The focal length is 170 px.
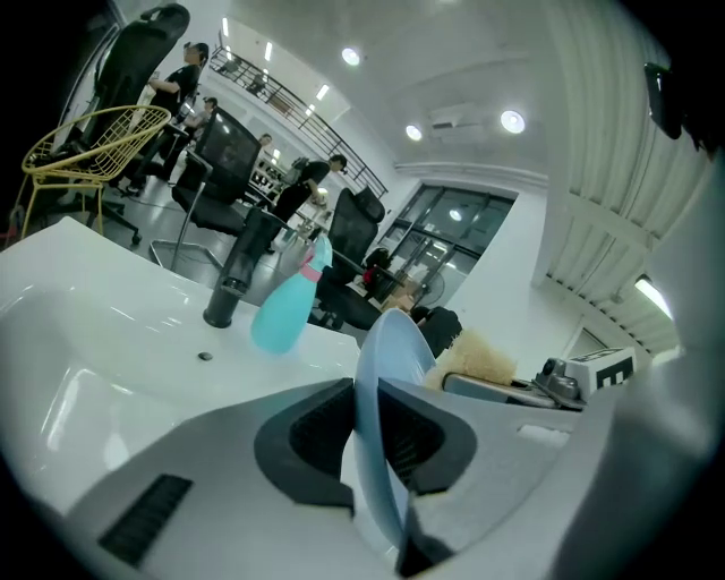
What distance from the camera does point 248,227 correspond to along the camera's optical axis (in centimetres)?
18.3

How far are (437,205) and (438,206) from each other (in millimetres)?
75

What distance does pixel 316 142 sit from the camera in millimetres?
3877

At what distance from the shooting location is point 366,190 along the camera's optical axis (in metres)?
1.04

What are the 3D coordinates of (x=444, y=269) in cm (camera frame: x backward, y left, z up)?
(-373.6, -198.9, 57.4)

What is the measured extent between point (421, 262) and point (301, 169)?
11.389ft

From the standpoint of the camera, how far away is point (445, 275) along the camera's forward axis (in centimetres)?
367.1

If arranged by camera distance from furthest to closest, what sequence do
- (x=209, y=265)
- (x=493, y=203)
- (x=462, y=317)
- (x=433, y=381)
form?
(x=493, y=203)
(x=462, y=317)
(x=209, y=265)
(x=433, y=381)

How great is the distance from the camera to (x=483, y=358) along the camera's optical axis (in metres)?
0.14

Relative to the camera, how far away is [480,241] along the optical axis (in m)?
3.34

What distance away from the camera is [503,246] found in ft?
8.94

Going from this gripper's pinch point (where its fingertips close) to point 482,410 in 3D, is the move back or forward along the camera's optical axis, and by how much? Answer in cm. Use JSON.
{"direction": "back", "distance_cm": 5.3}

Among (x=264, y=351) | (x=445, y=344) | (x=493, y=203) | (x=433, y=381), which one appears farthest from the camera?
(x=493, y=203)

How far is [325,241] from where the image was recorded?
0.27 meters

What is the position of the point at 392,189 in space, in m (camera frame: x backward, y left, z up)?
(-5.450, -1.173, 3.666)

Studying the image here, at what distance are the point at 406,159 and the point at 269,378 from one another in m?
6.94

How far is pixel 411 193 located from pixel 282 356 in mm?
6060

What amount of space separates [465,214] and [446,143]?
2.17 metres

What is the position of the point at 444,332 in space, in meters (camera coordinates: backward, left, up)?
(-1.659, -0.890, -0.406)

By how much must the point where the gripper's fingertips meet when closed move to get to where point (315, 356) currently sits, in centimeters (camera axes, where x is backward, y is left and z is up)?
(-21.1, 9.4, -7.0)

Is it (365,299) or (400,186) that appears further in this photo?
(400,186)

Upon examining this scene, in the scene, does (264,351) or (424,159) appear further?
(424,159)

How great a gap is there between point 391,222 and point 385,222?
0.684ft

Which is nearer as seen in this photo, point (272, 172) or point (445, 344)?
point (445, 344)

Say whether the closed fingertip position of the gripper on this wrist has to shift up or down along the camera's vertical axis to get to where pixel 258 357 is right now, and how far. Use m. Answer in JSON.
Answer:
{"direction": "down", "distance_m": 0.044}

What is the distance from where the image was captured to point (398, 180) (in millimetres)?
5401

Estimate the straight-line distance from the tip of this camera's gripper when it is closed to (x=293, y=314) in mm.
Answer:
179
